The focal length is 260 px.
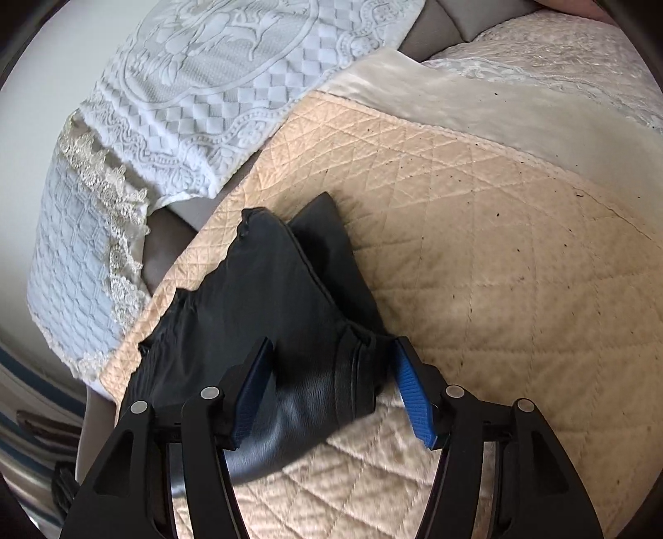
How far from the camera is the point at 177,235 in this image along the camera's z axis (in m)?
0.418

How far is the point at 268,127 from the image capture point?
0.316 m

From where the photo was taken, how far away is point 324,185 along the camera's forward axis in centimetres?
24.0

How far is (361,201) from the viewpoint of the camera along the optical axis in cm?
18.8

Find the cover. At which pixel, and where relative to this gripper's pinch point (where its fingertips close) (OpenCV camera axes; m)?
(476,248), offset (0.066, -0.050, -0.027)

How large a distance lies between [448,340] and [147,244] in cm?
49.1

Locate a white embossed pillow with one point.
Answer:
[232, 66]

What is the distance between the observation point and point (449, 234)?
117 mm

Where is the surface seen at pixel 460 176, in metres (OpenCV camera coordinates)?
(0.079, -0.061, 0.131)

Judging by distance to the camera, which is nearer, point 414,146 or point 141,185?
point 414,146

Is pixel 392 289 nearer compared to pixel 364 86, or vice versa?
pixel 392 289

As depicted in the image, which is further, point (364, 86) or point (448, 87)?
point (364, 86)

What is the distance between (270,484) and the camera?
11.0 centimetres

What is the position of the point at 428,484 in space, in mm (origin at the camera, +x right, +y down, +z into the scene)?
(40, 83, 71)

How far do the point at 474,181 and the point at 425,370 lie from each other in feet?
0.349

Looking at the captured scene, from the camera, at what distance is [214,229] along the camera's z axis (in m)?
0.376

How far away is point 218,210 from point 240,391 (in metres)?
0.365

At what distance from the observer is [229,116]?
1.011 ft

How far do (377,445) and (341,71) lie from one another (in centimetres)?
37.5
